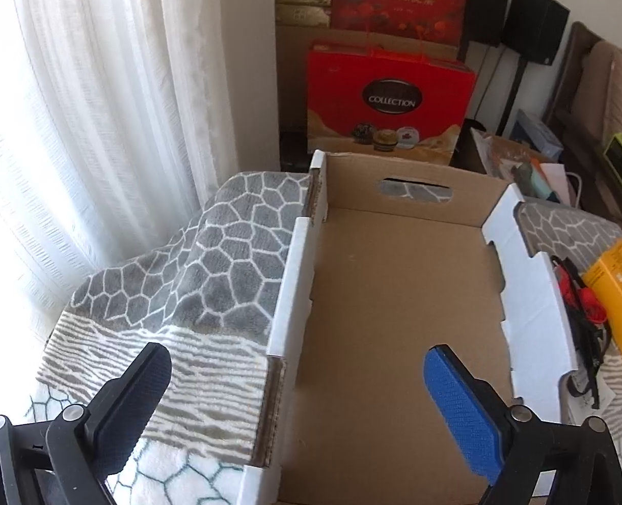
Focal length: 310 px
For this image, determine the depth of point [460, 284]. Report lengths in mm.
239 mm or so.
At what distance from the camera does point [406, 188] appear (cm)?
Somewhere near 25.6 cm.
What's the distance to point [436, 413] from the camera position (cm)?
The depth is 17.5 cm.
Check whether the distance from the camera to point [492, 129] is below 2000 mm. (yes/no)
yes
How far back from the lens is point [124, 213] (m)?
Close to 0.314 m.
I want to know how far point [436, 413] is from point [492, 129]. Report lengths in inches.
Around 42.5 in, point to point.
